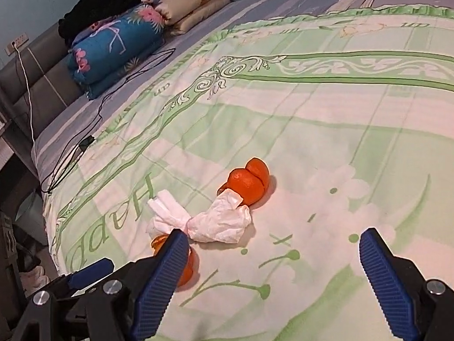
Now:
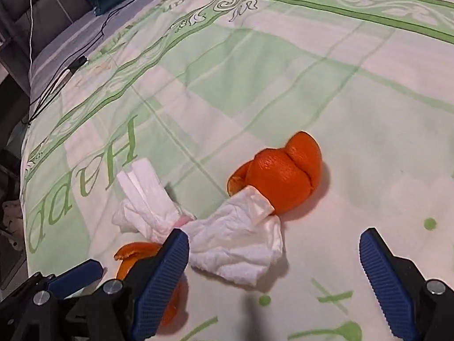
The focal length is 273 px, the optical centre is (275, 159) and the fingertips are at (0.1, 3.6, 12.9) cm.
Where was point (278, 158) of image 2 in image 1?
[242, 172]
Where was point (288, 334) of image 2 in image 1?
[259, 264]
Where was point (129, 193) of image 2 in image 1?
[157, 210]
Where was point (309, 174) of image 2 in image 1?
[261, 178]
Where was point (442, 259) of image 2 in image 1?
[342, 206]
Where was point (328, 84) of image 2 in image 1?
[274, 131]
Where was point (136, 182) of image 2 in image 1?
[160, 203]
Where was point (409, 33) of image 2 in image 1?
[328, 84]
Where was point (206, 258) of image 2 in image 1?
[207, 229]
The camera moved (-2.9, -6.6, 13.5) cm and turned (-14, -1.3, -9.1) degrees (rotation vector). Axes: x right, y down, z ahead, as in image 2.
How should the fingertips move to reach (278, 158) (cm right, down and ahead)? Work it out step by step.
Same point in image 1: (242, 172)
Lens distortion: small
Corrected for the turn = (242, 172) rotated by (14, 1.3, 9.1) degrees = (251, 100)
Parallax in y = 100 − 158 = -58 px
Pixels from centre = 100 − 159 = -59 px
Depth = (focal length × move down − pixels from centre × move ahead) ÷ parallax = (273 × (-6.6) − (-59) × 13.5) ÷ (-58) = (-1801.8 − (-796.5)) ÷ (-58) = -1005.3 ÷ (-58) = 17.3 cm
Right of the camera = (x − centre x) × depth ÷ focal length = (278 − 275) × 17.3 ÷ 273 = 0.2 cm
Down from the camera = (y − centre y) × depth ÷ focal length = (158 − 159) × 17.3 ÷ 273 = -0.1 cm
Offset = (right, down, depth) − fingertips = (0.2, -0.1, 17.3) − (0.1, 3.6, 12.9) = (0.1, -3.7, 4.4) cm
If I closed now, would that point be between the fingertips? no
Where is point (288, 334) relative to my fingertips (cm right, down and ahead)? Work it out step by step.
Same point in image 1: (259, 264)
Lens distortion: too large to triangulate
Estimated depth ≈ 13.6 cm
Right of the camera ≈ 0.8 cm
Down from the camera ≈ 10.2 cm
Offset = (right, down, depth) − fingertips = (0.8, 10.2, 13.6) − (0.1, 3.6, 12.9) = (0.7, 6.6, 0.7) cm
If I closed now, would that point be between the fingertips? no
